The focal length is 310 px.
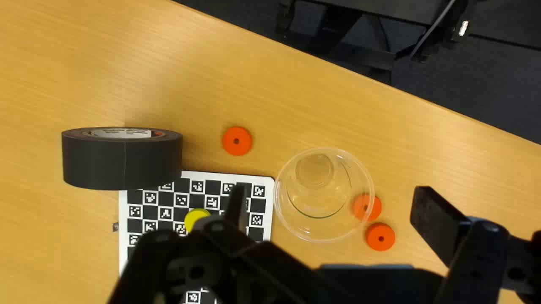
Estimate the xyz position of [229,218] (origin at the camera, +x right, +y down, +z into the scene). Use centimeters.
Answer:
(-1.7, 2.6, 12.5)

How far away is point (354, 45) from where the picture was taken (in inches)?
51.86

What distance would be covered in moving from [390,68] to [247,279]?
4.535 feet

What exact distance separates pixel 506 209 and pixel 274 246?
1.379 feet

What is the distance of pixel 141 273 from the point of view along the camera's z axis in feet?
0.295

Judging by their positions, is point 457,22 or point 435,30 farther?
point 435,30

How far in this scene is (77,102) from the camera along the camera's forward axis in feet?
1.337

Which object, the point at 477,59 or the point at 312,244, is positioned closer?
the point at 312,244

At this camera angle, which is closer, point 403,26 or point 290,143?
point 290,143

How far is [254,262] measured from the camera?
0.088m

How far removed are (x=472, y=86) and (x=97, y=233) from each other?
1.527 m

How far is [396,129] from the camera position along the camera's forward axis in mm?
386

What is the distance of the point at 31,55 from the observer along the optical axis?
40.2 centimetres

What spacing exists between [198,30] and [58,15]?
17.9 centimetres

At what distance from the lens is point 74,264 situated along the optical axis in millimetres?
445

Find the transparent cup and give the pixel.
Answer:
[314,200]

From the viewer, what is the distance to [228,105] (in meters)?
0.394

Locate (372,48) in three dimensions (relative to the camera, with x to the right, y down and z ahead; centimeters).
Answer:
(42.4, -44.8, 131.4)
